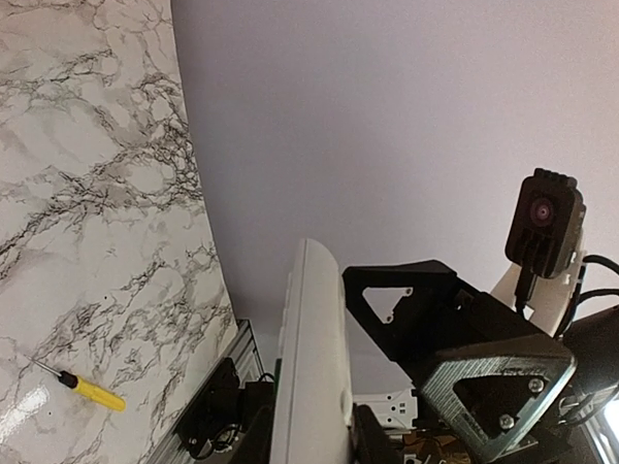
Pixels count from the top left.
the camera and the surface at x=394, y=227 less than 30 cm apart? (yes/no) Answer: No.
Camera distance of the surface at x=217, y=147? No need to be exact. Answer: Depth: 62 cm.
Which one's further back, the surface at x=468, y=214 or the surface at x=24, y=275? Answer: It's the surface at x=468, y=214.
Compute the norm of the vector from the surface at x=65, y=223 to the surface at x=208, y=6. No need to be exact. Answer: Straight line: 48 cm.
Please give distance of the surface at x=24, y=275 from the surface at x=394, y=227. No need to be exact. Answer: approx 55 cm
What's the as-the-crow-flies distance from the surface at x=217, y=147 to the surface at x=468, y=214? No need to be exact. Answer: That's roughly 47 cm.
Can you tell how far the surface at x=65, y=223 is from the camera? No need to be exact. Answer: Depth: 31 cm.
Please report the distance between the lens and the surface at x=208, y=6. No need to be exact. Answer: Estimated at 55 cm.
